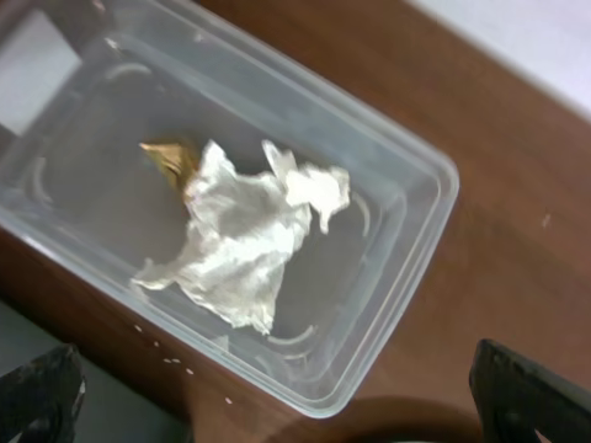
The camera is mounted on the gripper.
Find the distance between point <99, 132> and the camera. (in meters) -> Approximately 0.349 m.
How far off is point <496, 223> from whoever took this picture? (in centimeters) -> The camera is 38.2 cm from point <496, 223>.
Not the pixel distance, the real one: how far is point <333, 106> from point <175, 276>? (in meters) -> Estimated: 0.163 m.
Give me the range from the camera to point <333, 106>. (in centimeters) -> It's about 28.9 cm away.
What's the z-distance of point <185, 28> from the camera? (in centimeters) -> The depth is 29.7 cm.
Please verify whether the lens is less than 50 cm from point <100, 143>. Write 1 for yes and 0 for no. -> 1
